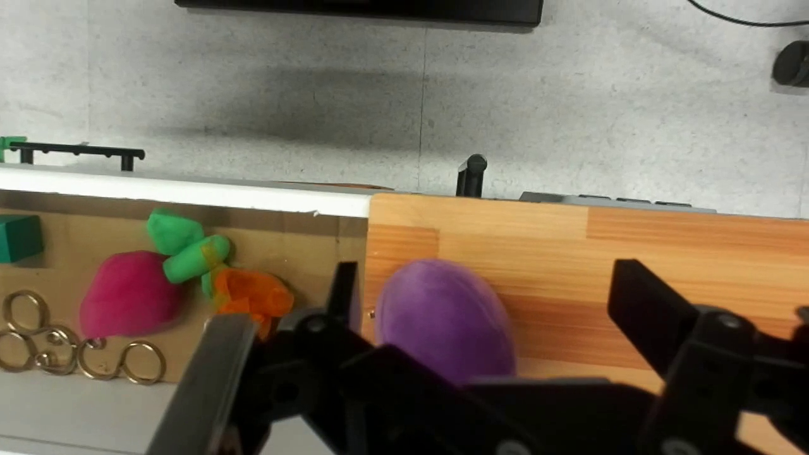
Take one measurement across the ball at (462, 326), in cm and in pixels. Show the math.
True size ≈ 6.3 cm
Edge pixels: (384, 285), (515, 354)
Apparent size = √((515 - 384)² + (354 - 285)²) = 148 px
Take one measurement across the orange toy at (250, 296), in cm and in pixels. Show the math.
True size ≈ 5.4 cm
Edge pixels: (213, 276), (284, 315)
Apparent size = √((284 - 213)² + (315 - 276)²) = 81 px
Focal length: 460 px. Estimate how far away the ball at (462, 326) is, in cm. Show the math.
Depth = focal length · true size / apparent size = 460 · 6.3 / 148 = 19.6 cm
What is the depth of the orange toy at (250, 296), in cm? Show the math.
Depth = focal length · true size / apparent size = 460 · 5.4 / 81 = 30.7 cm
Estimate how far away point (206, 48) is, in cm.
83.4
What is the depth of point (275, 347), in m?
0.11
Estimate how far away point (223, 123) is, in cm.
84.9
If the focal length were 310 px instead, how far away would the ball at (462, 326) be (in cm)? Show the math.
Depth = focal length · true size / apparent size = 310 · 6.3 / 148 = 13.2 cm
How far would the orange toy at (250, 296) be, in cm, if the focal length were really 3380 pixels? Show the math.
Depth = focal length · true size / apparent size = 3380 · 5.4 / 81 = 225.3 cm
